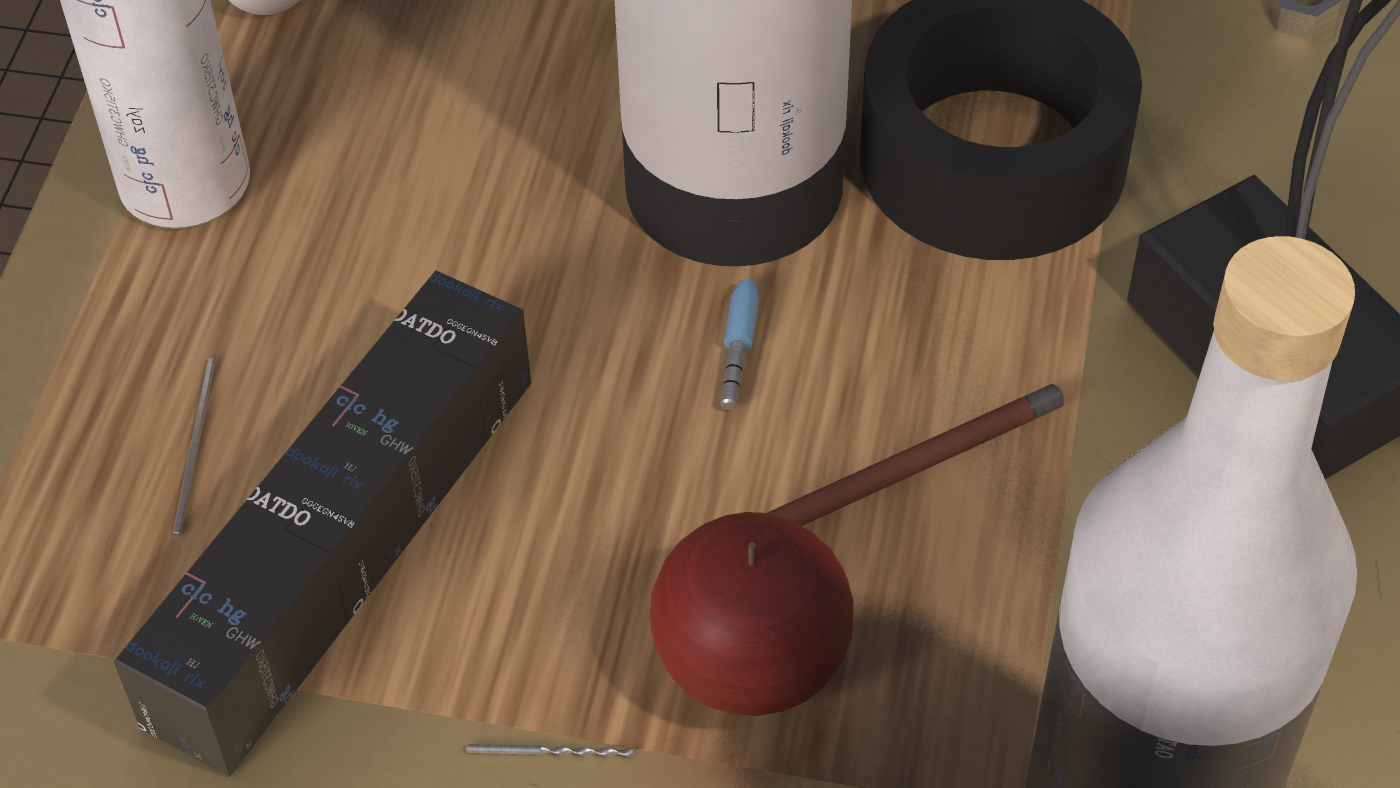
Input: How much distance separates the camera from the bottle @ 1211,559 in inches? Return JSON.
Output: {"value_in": 24.7}
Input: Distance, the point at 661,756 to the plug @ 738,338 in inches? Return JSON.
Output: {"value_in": 6.9}
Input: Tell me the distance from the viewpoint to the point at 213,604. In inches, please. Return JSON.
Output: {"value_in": 32.6}
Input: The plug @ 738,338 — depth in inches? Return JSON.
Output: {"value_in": 37.0}
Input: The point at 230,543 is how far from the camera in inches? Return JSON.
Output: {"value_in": 33.1}
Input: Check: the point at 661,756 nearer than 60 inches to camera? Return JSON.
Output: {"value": true}
